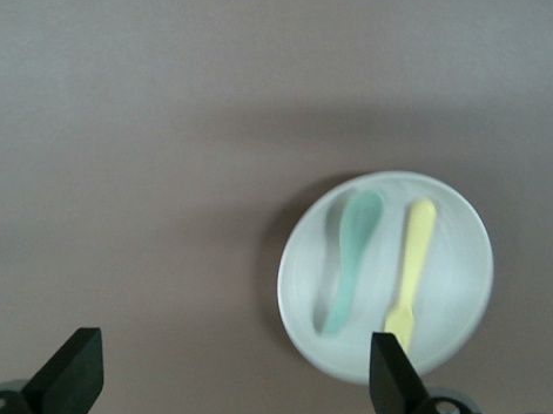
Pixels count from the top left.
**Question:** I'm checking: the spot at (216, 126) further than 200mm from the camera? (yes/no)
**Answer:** yes

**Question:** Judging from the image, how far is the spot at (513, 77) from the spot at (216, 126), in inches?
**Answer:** Around 10.6in.

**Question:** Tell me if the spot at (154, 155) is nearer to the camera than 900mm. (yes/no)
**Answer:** yes

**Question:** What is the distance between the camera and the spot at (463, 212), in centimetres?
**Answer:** It's about 41.8cm away.

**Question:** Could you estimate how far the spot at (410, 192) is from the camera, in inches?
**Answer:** Estimated at 16.4in.

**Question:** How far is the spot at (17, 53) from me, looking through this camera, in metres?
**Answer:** Its depth is about 0.347m.

